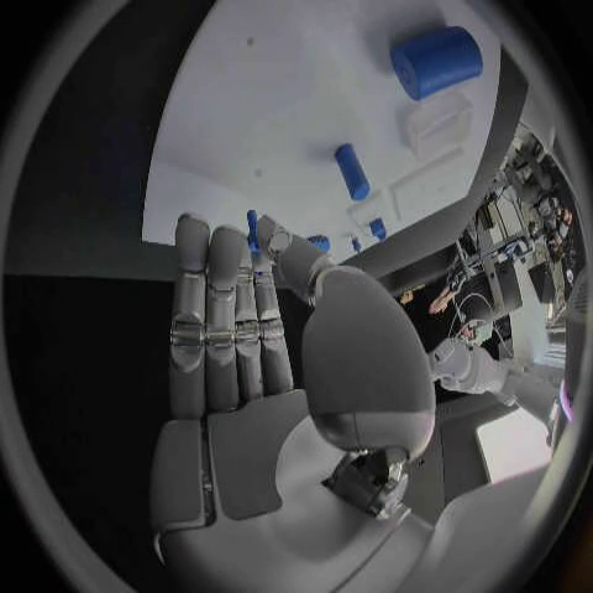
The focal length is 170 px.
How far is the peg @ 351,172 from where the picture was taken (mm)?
109 millimetres
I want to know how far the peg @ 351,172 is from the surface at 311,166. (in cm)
4.5 centimetres
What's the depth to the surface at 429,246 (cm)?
46.2 centimetres
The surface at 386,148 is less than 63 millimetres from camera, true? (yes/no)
no
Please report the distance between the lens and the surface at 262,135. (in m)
0.101 metres
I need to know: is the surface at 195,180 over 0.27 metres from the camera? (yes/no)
no
